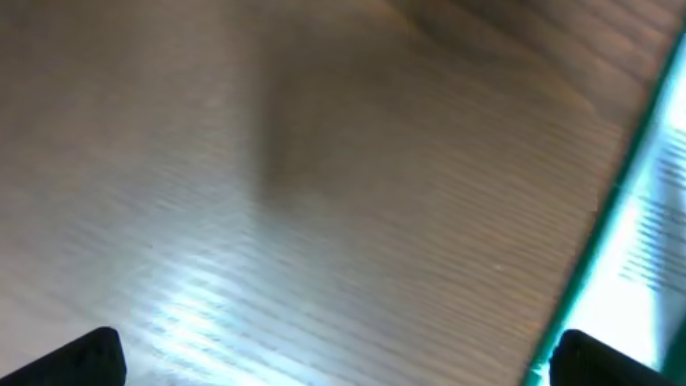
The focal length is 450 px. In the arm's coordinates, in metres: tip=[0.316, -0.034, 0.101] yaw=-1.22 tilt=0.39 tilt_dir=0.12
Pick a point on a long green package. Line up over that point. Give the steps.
Long green package: at (668, 293)
Spot straight below the gripper: (309, 252)
Error right in the picture ≈ 0.162 m
Error up in the picture ≈ -0.017 m
Picture right, in the arm's axes = (cos(yaw), sin(yaw)) = (cos(-1.22), sin(-1.22)) = (0.344, -0.939)
Picture up, in the arm's axes = (-sin(yaw), cos(yaw)) = (0.939, 0.344)
Move = error right * picture right + error up * picture up = 0.162 * (0.344, -0.939) + (-0.017) * (0.939, 0.344) = (0.040, -0.158) m
New position = tip + move = (0.316, -0.034) + (0.040, -0.158) = (0.356, -0.192) m
Distance to move = sqrt(0.040^2 + (-0.158)^2) = 0.163 m
Lined up before moving (within 0.02 m)? 0.163 >= 0.02, so no
